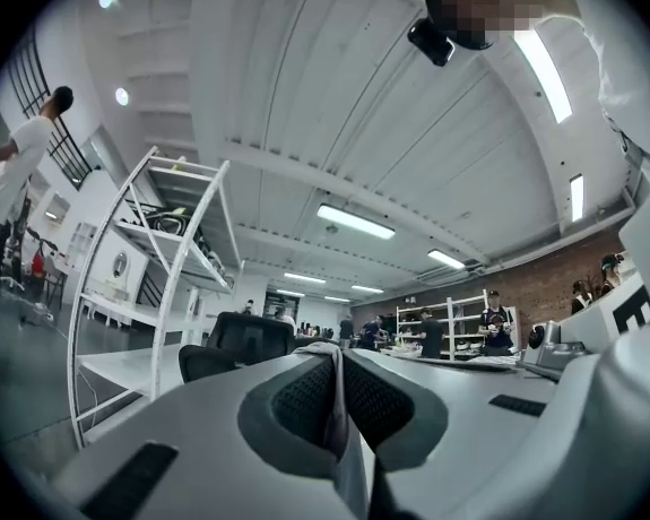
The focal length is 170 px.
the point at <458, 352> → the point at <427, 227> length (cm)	323.6
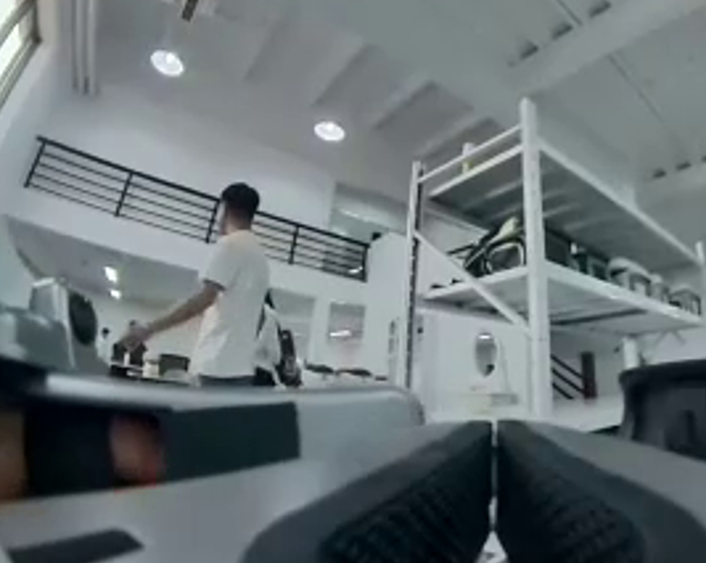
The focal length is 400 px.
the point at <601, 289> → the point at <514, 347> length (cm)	391.2
